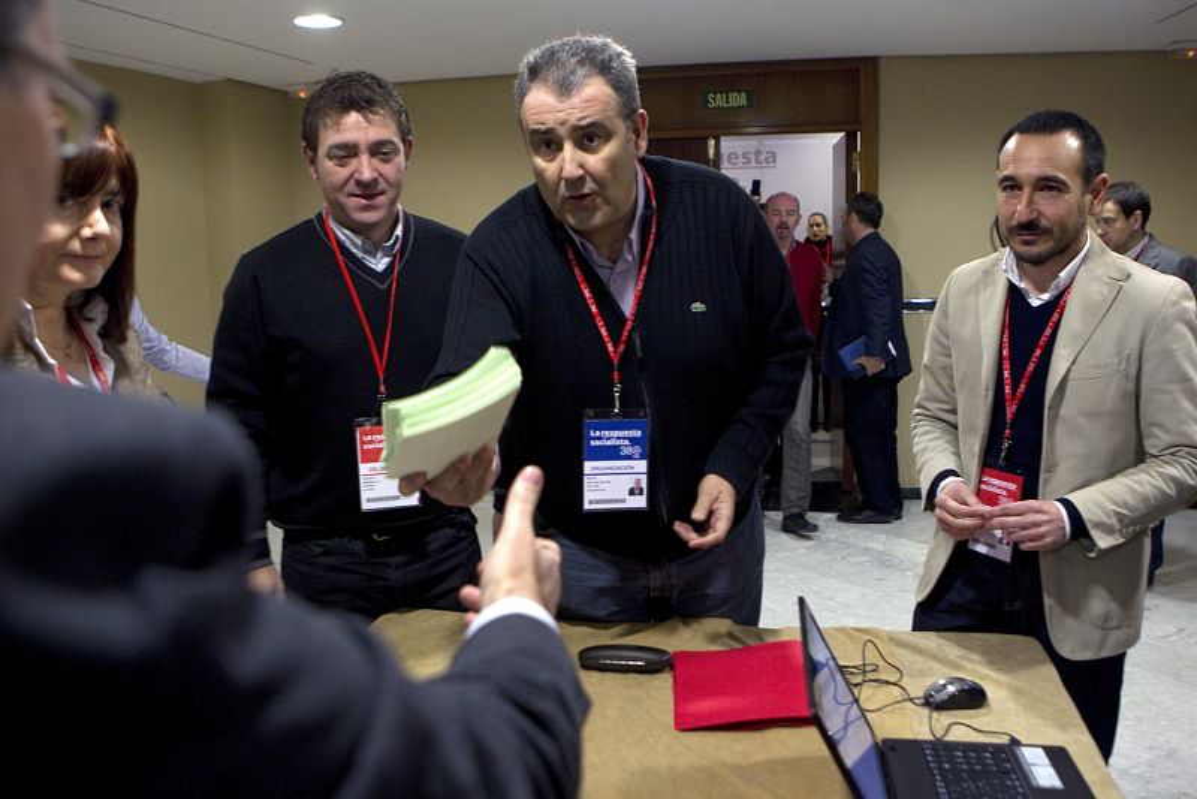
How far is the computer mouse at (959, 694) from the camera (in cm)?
145.3
